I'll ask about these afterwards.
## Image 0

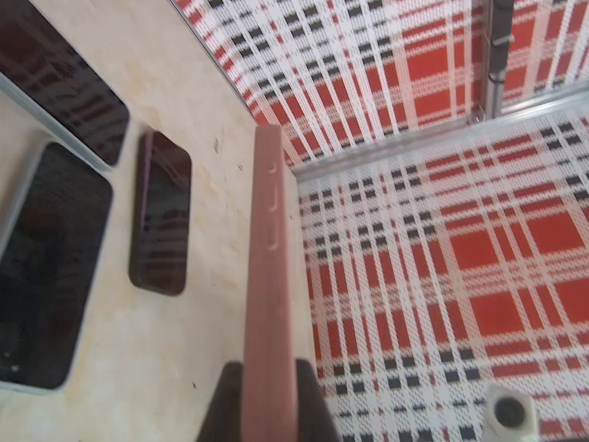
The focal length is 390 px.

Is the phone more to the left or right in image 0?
left
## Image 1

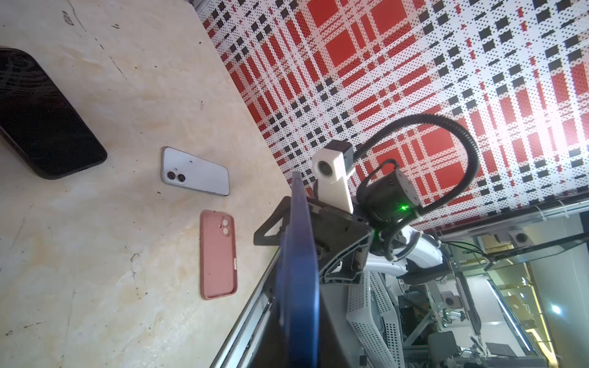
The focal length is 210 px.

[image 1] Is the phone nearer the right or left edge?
left
